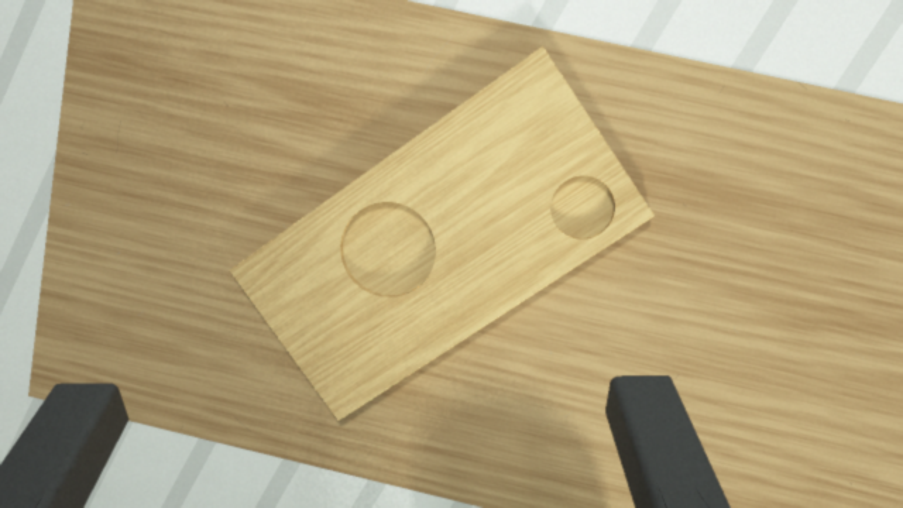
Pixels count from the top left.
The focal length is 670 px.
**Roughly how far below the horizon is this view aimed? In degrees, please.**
Around 80°

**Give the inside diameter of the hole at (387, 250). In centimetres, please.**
Around 4.3 centimetres

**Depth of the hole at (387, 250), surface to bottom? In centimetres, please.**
Around 0.5 centimetres

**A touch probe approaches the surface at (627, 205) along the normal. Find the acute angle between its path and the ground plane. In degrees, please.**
Around 90°

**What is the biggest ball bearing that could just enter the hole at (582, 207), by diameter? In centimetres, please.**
Around 2.7 centimetres

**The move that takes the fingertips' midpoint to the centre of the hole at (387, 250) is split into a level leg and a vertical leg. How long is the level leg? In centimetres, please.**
Around 3.1 centimetres

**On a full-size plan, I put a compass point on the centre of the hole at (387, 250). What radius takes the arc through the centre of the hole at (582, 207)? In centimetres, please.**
Around 8.7 centimetres

